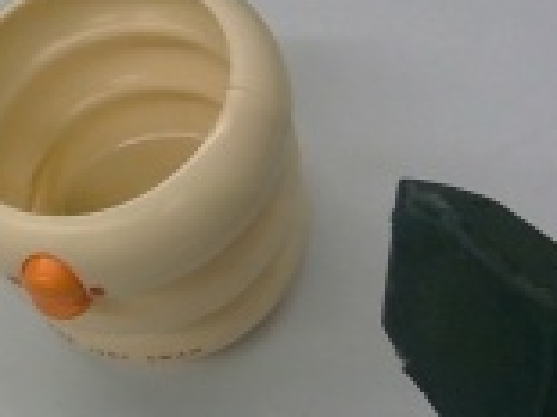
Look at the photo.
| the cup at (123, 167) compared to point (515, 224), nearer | point (515, 224) |
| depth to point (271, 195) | 21 cm |
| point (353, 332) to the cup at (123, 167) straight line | 10 cm |
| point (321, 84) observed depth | 31 cm |
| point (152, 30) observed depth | 24 cm |
